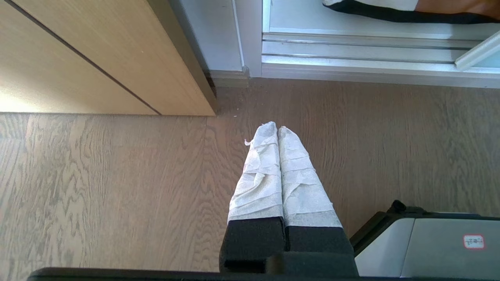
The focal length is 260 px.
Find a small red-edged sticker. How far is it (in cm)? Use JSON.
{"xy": [473, 239], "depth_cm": 41.7}
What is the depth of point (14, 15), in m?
0.313
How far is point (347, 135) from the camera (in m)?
0.720
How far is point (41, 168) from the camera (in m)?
0.715
